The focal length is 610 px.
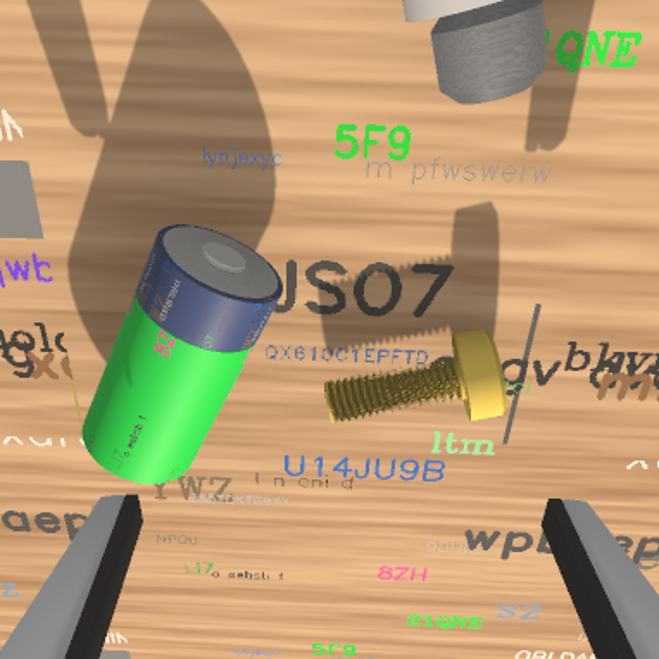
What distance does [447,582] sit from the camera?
0.592 feet

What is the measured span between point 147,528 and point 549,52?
0.151 m

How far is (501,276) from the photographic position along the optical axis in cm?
13.3

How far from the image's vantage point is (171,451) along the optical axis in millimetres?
125

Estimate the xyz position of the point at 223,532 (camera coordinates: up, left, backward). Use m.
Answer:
(-0.058, 0.030, -0.171)

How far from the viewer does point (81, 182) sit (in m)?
0.122

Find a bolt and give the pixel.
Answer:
(444,378)

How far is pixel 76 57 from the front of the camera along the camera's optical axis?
0.111 m

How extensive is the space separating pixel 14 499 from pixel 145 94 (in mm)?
117

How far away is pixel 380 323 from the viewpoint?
0.453 ft

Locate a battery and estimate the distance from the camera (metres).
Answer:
[178,352], 0.111 metres

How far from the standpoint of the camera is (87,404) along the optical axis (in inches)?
5.86

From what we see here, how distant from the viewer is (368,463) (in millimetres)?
158

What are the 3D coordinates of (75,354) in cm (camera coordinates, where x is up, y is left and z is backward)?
(-0.6, 6.0, -14.2)
